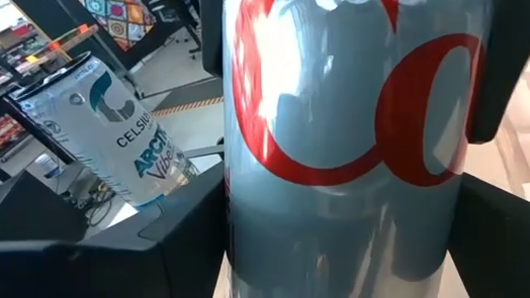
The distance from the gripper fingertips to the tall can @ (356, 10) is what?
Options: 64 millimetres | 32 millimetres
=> 64 millimetres
